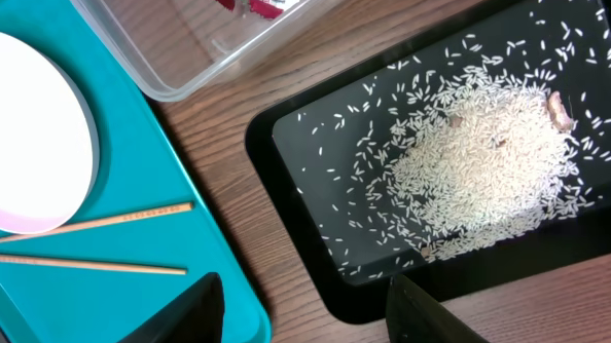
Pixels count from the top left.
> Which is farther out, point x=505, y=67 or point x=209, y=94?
Point x=209, y=94.
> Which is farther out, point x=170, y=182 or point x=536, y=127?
Point x=170, y=182.
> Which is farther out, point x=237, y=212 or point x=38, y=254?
Point x=38, y=254.
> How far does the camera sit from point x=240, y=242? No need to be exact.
318 millimetres.
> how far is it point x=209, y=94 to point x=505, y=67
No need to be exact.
233 millimetres.
